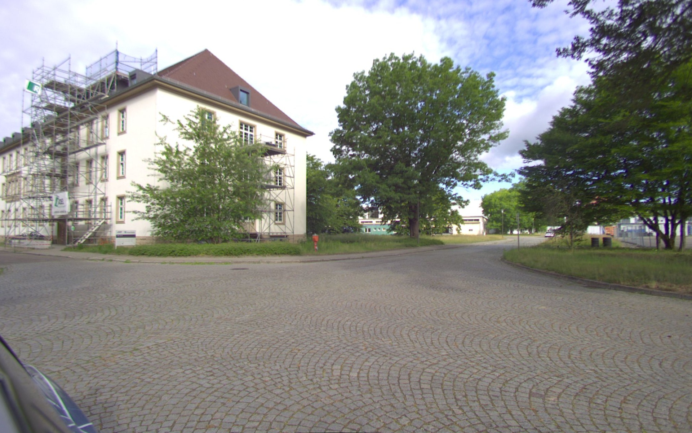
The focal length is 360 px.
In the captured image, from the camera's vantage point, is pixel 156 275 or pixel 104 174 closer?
pixel 156 275

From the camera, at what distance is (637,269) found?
11.1m

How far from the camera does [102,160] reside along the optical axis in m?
31.1

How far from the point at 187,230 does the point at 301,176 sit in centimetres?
1691

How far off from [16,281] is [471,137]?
3253cm

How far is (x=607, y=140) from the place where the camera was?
19546 mm

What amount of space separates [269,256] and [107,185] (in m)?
18.9

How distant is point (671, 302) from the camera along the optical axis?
775 cm

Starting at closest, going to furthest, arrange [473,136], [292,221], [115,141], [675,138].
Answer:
1. [675,138]
2. [115,141]
3. [473,136]
4. [292,221]

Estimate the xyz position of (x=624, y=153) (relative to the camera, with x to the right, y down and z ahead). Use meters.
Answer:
(14.65, -3.11, 18.59)

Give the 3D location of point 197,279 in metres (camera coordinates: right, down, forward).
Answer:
(-4.27, 1.87, 10.74)

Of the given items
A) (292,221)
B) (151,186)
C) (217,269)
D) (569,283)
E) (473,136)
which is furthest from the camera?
(292,221)

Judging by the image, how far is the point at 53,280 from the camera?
1119 cm

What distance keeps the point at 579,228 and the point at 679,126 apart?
6.84 meters

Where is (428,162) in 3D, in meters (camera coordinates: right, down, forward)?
(8.13, -4.72, 33.37)

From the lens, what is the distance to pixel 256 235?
33486 mm

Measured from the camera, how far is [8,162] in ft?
151

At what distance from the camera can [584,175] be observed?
24547 millimetres

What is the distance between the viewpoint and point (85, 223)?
3238 centimetres

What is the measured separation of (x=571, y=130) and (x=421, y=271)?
60.8 feet

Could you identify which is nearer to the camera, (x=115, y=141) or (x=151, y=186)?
(x=151, y=186)

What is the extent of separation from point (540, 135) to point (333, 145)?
18.6 metres

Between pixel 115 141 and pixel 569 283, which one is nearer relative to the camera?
pixel 569 283
